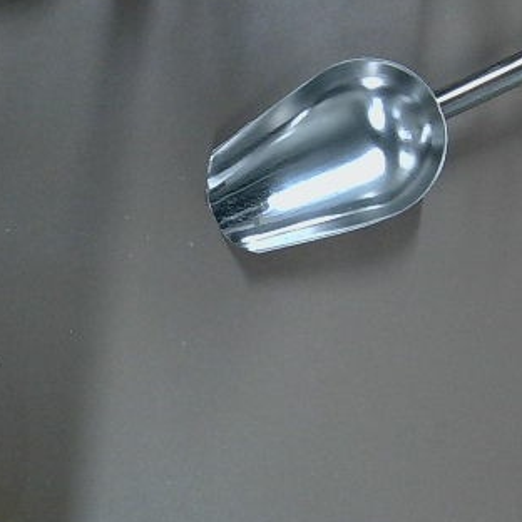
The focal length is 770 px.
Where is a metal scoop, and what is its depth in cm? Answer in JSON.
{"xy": [348, 151], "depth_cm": 47.7}
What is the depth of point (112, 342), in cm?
48.7
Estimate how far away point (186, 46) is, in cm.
50.1
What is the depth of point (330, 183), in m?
0.478
